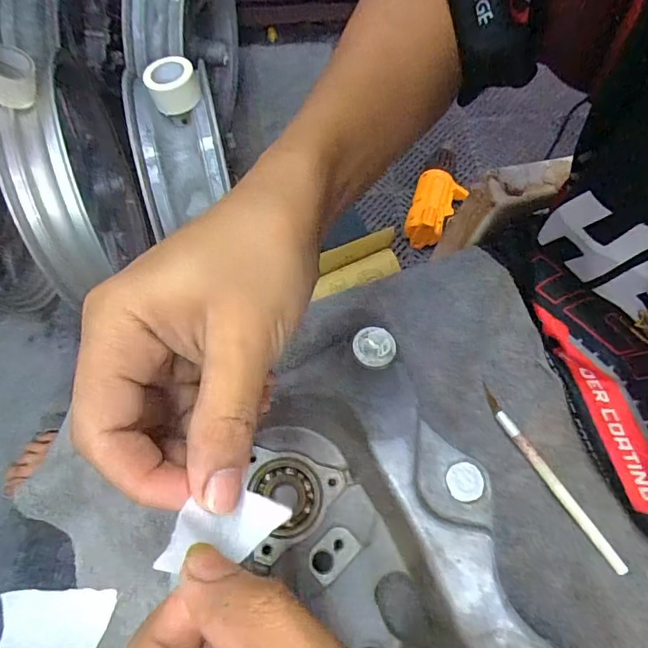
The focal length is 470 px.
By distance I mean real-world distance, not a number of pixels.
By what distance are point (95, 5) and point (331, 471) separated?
88.8 centimetres

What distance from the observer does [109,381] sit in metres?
0.148

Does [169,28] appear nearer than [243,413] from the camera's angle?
No

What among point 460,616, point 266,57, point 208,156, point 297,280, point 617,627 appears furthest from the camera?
point 266,57

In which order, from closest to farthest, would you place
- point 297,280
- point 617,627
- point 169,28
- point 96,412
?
1. point 96,412
2. point 297,280
3. point 617,627
4. point 169,28

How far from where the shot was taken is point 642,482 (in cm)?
29.1

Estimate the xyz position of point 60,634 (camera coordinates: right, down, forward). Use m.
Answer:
(-0.079, 0.093, 0.140)

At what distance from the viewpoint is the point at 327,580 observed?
0.910 ft

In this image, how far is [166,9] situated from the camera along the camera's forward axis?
29.14 inches

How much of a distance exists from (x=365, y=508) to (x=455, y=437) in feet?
0.280

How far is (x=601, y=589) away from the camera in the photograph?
28.3cm

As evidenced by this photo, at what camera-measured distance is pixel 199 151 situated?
0.605 metres

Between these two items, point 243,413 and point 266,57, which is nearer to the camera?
point 243,413

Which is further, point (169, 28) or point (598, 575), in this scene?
point (169, 28)

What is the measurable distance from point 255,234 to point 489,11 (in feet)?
0.653

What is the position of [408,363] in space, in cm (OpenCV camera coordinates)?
(6.0, 2.8, 33.0)

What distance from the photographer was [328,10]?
3.850ft

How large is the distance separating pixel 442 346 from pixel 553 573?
6.19 inches

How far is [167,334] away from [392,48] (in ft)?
0.629

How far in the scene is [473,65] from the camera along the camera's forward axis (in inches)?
10.52

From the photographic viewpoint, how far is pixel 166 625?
0.134 m

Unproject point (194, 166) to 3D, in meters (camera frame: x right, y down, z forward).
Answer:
(-0.169, -0.205, 0.609)

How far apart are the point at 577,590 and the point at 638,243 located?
0.684ft
